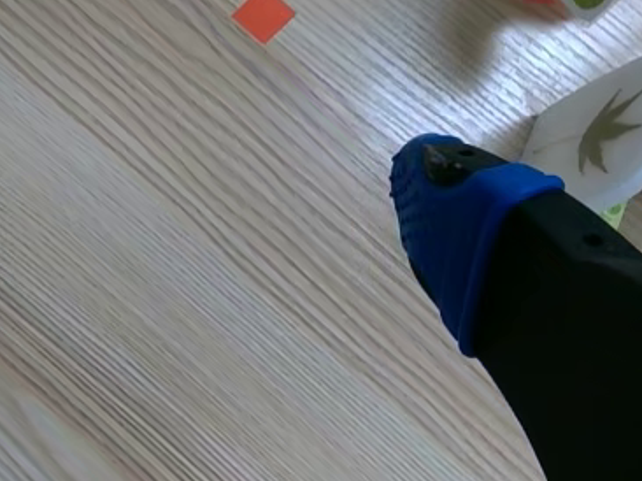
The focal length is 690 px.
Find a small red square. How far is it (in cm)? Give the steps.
Pixel: (263, 13)
Edges: (249, 0), (280, 31)
Apparent span = √((280 - 249)² + (31 - 0)²) = 44 px
Physical span ≈ 1.9 cm
Distance from the camera = focal length × physical span / apparent span = 690 × 1.9 / 44 = 29.8 cm
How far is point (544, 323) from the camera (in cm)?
8.7
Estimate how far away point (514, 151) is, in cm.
30.1
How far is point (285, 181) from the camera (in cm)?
29.0
